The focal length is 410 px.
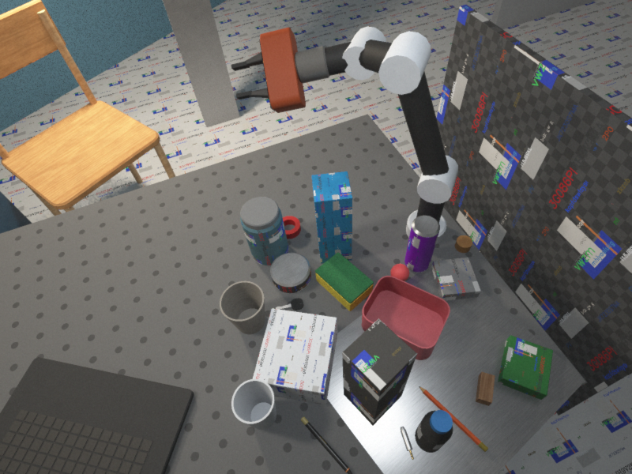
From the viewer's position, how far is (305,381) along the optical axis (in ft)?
2.24

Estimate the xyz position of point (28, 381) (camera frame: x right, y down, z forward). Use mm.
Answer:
(-542, 272, 777)

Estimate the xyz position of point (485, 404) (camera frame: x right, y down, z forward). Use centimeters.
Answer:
(29.3, 29.0, 71.1)

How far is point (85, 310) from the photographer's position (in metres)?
0.87

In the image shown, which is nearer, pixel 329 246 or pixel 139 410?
pixel 139 410

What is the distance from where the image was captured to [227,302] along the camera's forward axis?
78.8 cm

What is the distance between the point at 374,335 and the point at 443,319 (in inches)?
10.87

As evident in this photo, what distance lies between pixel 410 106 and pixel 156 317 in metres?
0.64

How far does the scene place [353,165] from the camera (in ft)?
3.54

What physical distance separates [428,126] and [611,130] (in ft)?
1.30

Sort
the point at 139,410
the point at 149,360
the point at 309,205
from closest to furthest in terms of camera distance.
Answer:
1. the point at 139,410
2. the point at 149,360
3. the point at 309,205

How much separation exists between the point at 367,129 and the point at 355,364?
2.543 ft

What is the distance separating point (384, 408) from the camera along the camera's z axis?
66.8 centimetres

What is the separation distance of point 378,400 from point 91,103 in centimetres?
165.8

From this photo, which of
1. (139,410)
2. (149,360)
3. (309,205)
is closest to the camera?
(139,410)

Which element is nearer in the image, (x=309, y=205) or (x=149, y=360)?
(x=149, y=360)

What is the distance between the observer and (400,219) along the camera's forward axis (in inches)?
37.95

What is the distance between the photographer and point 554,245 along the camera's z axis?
104.8 cm

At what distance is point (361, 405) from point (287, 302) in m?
0.26

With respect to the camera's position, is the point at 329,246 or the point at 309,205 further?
the point at 309,205

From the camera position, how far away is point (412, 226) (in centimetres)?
78.6

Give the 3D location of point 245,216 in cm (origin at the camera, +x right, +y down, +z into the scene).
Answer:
(-13.9, -4.0, 81.1)

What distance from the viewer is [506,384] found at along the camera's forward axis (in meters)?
0.72
